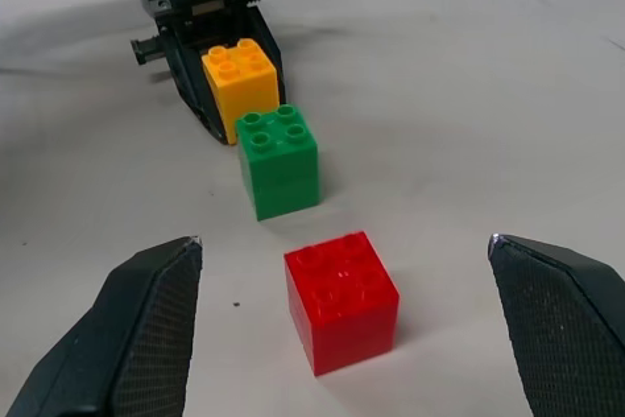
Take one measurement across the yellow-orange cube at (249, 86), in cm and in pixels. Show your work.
Physical size ≈ 3.1 cm
Edges: (215, 98), (277, 78)
Size in the image = √((277 - 215)² + (98 - 78)²) = 65 px
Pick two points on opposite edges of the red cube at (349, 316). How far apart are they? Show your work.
Physical size ≈ 4.4 cm
Edges: (325, 244), (363, 359)
Size in the image = √((363 - 325)² + (359 - 244)²) = 121 px
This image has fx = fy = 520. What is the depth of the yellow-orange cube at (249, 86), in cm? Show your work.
Distance = focal length · physical size / size in the image = 520 · 3.1 / 65 = 24.8 cm
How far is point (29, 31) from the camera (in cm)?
36.8
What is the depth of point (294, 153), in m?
0.218
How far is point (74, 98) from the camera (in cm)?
31.2
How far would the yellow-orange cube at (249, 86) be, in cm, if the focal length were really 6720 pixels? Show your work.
Distance = focal length · physical size / size in the image = 6720 · 3.1 / 65 = 320.5 cm
